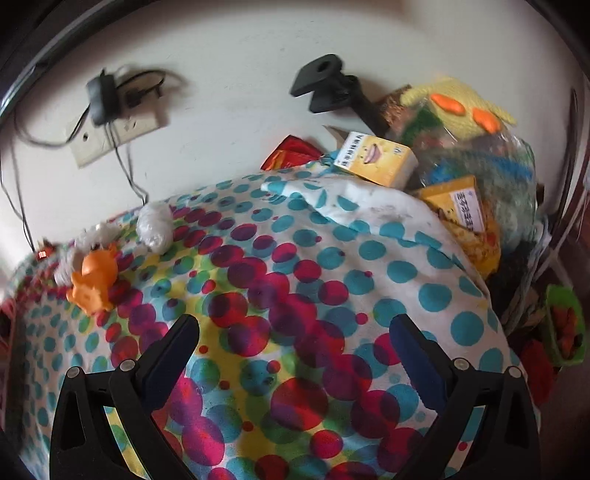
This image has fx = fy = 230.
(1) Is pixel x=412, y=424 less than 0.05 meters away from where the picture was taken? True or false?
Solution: false
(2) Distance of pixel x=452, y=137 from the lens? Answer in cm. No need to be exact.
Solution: 23
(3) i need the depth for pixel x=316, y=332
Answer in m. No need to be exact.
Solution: 0.15
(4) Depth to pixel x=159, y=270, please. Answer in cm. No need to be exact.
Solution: 21
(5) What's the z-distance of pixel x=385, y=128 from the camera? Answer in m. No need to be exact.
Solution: 0.28
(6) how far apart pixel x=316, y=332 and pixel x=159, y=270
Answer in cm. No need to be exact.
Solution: 17
